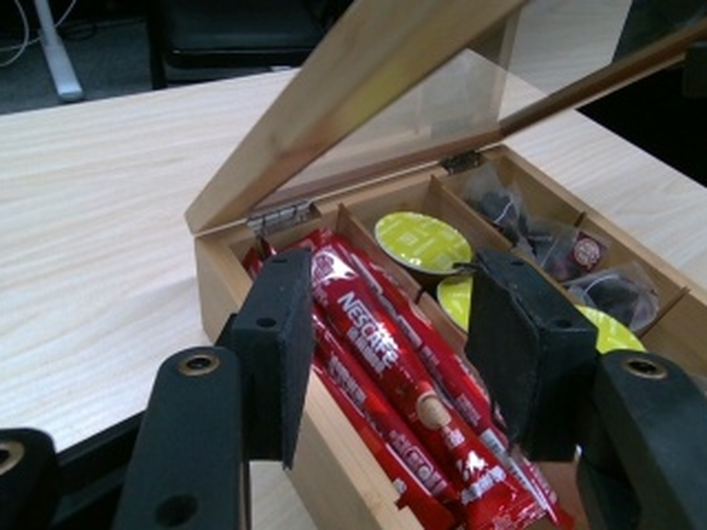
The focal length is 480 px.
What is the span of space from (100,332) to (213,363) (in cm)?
23.7

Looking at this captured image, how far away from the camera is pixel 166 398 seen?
63 millimetres

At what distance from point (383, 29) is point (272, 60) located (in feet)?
3.65

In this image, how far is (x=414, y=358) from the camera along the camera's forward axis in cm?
19.6

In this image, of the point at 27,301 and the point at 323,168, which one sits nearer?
the point at 323,168

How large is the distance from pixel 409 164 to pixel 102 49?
1.98 m

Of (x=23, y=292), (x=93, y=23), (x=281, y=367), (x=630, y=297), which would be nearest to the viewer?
(x=281, y=367)

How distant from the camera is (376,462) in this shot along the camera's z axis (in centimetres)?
16.9

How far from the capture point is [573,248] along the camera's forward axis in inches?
11.22

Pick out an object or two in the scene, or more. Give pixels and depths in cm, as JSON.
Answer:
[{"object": "red coffee sticks", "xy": [405, 387], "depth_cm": 18.9}, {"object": "green capsules", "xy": [420, 241], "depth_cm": 25.1}]

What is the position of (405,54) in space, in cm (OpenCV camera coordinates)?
(1.1, -4.5, 10.3)

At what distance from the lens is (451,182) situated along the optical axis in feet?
0.98

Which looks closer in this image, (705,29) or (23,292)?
(705,29)

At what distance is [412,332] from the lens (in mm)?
213

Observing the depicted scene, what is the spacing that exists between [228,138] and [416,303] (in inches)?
10.75

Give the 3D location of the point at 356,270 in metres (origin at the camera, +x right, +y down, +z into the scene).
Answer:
(0.002, 0.003, 0.225)

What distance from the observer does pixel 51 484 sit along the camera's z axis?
56mm

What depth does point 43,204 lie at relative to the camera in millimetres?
333
